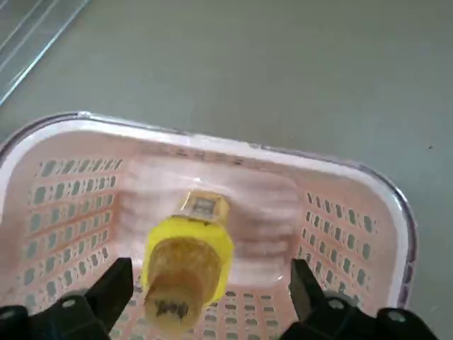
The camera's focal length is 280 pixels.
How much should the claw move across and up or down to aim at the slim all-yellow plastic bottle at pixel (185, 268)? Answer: Translate 1.5 cm left and 0.2 cm down.
